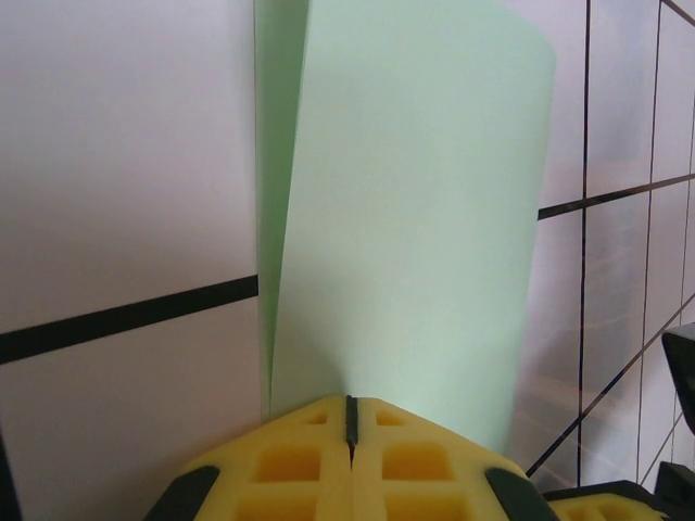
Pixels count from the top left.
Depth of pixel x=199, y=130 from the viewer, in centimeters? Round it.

7cm.

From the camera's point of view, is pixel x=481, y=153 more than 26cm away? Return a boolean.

False

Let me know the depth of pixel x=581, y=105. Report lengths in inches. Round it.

7in.

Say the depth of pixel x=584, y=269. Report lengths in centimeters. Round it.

19cm.

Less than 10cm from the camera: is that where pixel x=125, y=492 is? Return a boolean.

True

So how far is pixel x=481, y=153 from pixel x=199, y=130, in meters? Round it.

0.09m.

